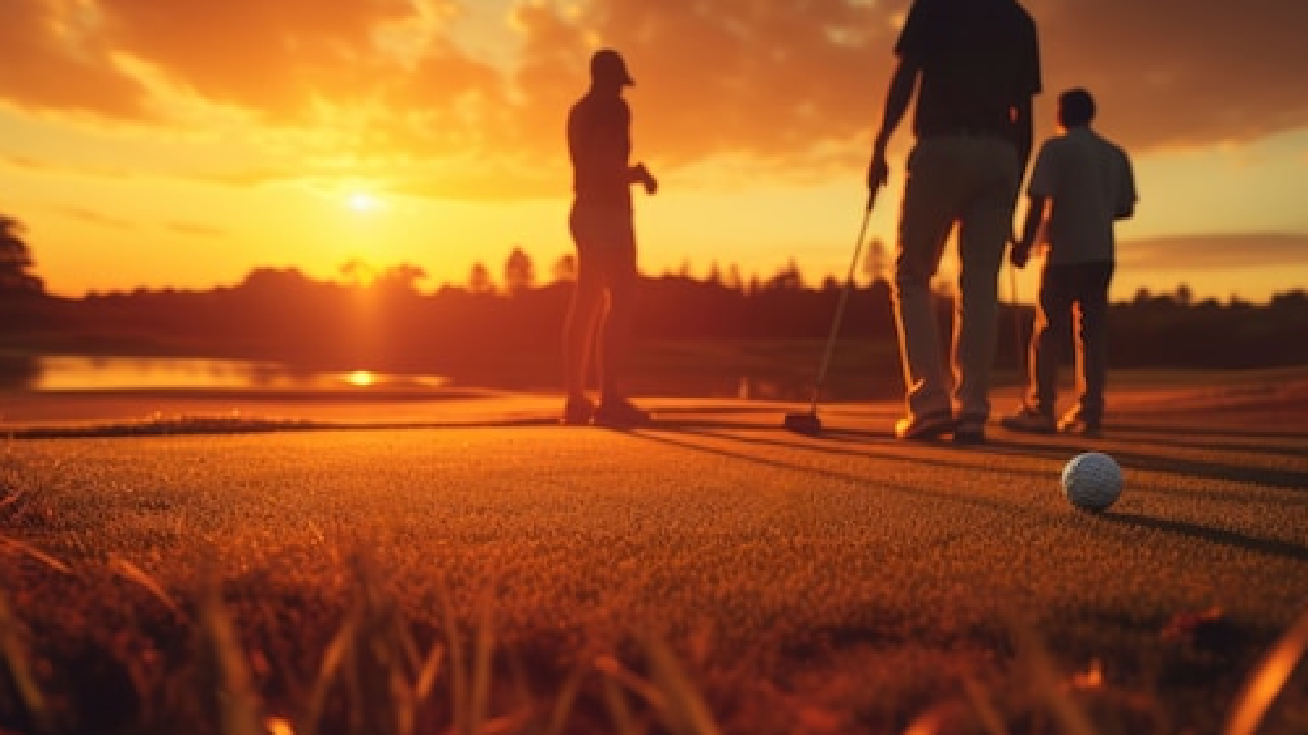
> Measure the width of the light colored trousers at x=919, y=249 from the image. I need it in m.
0.4 m wide.
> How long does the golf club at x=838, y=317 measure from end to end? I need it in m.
1.0 m end to end.
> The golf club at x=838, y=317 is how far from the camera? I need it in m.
Depth: 4.8 m.
